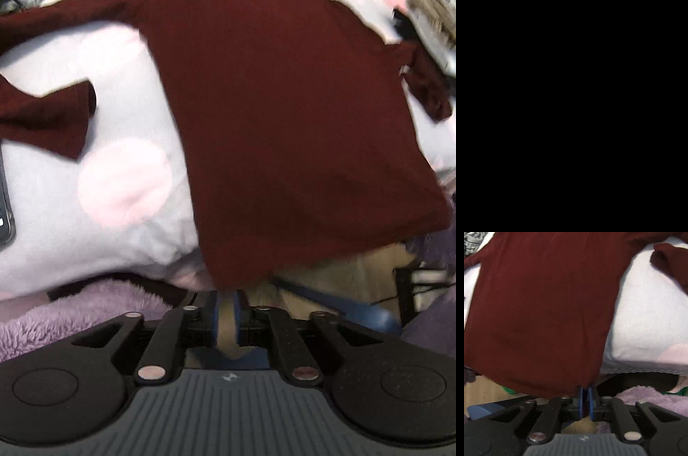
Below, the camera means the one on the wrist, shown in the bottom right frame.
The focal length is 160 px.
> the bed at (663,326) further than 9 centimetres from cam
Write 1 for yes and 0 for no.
1
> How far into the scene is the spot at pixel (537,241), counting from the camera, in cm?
30.6
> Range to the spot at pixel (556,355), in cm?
22.5
